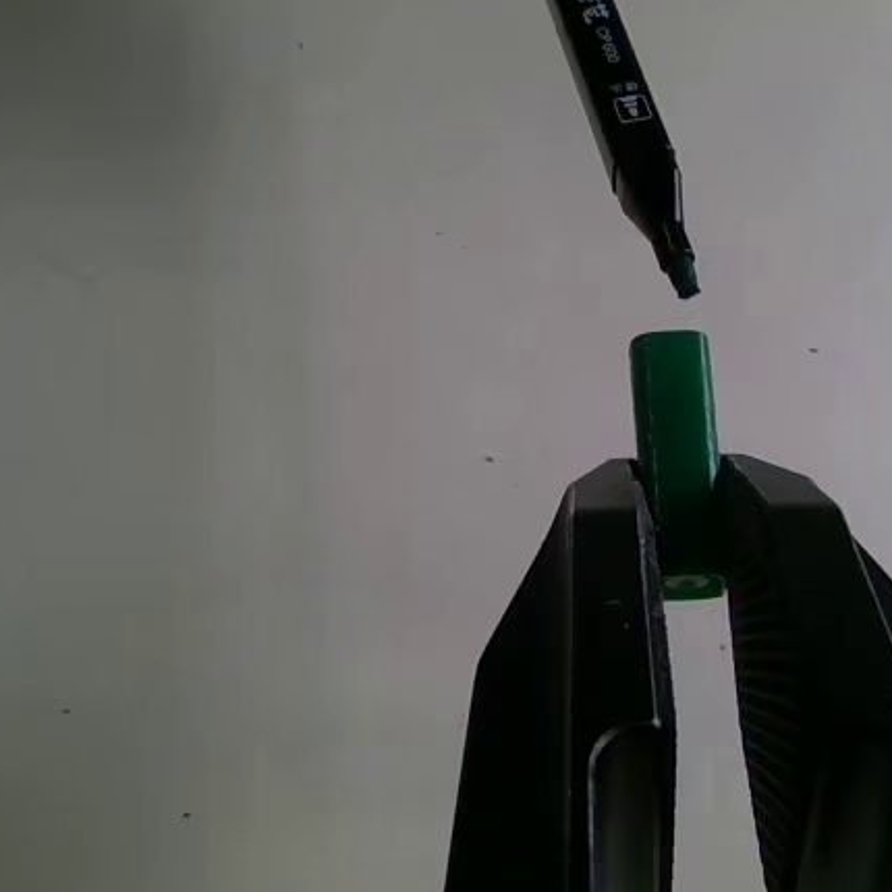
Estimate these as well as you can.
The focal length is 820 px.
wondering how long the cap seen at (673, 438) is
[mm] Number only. 33
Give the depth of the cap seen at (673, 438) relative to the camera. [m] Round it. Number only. 0.10
